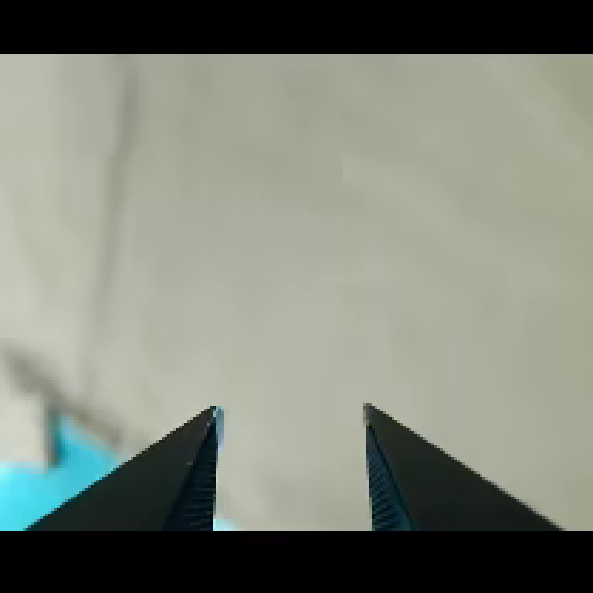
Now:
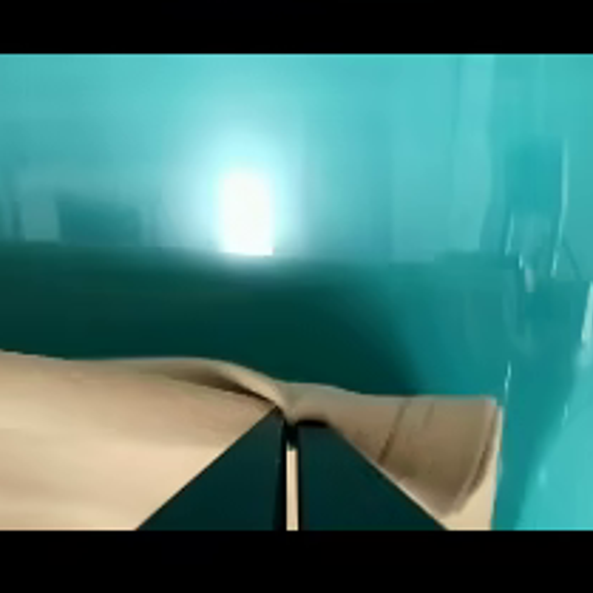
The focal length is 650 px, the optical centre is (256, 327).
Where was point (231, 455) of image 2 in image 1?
on the gripper
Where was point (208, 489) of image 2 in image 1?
on the gripper
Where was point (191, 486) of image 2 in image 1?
on the gripper
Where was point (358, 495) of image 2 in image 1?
on the gripper
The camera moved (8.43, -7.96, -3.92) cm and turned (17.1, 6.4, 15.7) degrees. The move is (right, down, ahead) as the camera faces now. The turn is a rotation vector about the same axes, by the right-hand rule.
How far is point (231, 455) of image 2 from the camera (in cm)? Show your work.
Same point in image 1: it moves with the camera, so can't triangulate
Depth ~ 13.4 cm
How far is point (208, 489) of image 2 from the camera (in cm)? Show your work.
Same point in image 1: it moves with the camera, so can't triangulate
Depth ~ 11.7 cm
